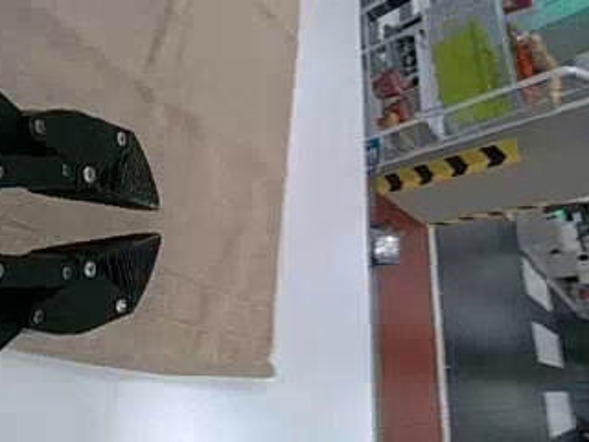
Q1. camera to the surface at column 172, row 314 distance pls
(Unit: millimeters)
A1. about 304 mm

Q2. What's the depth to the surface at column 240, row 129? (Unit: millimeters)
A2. about 399 mm

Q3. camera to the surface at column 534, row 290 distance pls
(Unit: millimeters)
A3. about 6311 mm

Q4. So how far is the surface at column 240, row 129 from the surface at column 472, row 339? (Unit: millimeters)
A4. about 3578 mm

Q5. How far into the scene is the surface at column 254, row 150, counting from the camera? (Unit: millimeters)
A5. about 410 mm

